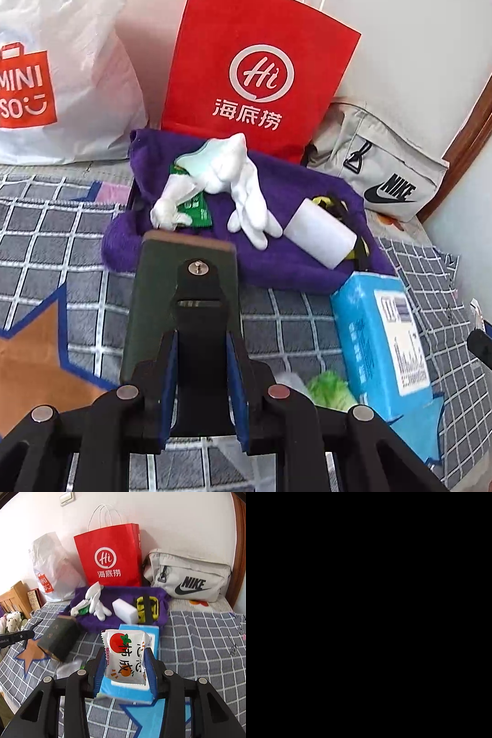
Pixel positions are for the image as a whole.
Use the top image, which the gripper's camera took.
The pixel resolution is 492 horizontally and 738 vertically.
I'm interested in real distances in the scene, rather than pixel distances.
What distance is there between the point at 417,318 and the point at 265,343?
0.899 feet

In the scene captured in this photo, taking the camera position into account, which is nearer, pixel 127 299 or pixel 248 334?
pixel 127 299

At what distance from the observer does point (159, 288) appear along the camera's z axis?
7.29 inches

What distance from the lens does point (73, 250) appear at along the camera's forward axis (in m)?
0.24

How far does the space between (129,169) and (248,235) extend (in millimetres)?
184

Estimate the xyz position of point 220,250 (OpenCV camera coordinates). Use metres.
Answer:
(-0.020, 0.004, 0.227)

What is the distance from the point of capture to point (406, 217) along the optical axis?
1.800ft

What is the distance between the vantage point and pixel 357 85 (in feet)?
1.51

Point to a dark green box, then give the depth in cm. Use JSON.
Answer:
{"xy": [160, 298], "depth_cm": 18.1}

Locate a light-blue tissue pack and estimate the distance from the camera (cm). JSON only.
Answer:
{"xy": [378, 343], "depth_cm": 23.8}

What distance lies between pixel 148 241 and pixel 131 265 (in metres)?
0.05

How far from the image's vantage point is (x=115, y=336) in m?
0.20

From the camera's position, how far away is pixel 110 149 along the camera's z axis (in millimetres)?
309

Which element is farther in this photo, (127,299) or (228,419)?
(127,299)

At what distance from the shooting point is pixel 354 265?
37.7cm

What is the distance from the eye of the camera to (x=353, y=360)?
0.869ft

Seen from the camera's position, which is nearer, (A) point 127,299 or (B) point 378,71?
(A) point 127,299

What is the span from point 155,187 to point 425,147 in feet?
1.76

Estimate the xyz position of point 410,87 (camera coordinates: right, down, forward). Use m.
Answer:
(0.372, -0.346, 0.462)
